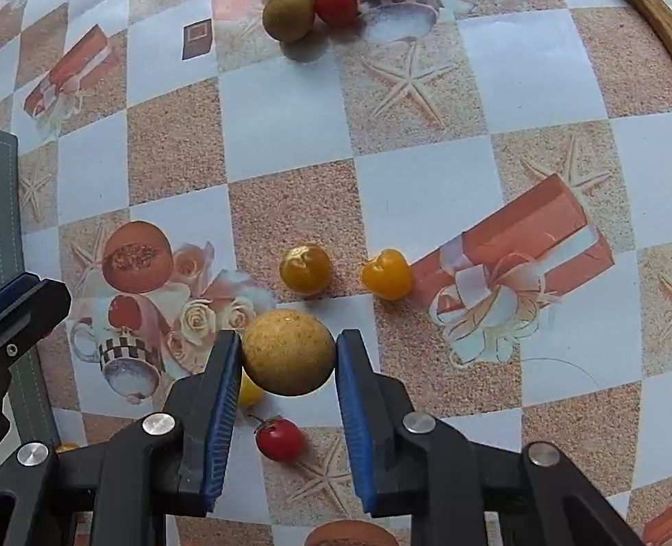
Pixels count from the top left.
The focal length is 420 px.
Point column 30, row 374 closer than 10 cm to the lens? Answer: no
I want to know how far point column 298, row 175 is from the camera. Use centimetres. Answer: Its depth is about 20.2 cm.
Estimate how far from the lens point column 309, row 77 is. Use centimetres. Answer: The camera is 20.0 cm from point column 309, row 77.
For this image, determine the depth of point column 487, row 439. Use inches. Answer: It's roughly 7.3 in from the lens.
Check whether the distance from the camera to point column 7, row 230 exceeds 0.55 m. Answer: no
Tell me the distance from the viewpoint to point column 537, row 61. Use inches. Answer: Estimated at 6.9 in.
